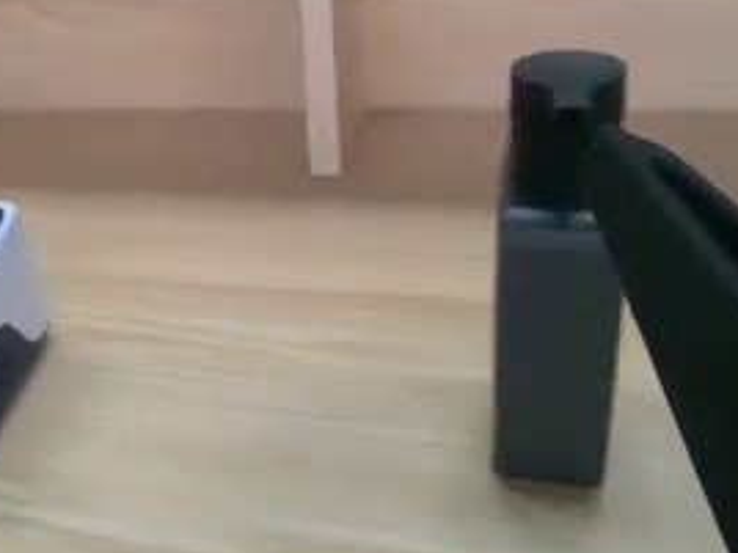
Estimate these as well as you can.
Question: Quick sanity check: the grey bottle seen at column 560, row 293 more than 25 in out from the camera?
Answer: no

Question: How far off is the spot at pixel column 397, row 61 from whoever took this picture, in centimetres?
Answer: About 59.7 cm from the camera.

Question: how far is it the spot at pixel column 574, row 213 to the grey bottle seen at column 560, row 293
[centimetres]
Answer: Straight line: 2.3 cm.

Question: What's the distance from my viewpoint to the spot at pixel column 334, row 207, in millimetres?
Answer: That's 497 mm.

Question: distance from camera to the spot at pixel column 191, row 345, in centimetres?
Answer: It's roughly 39.5 cm from the lens.

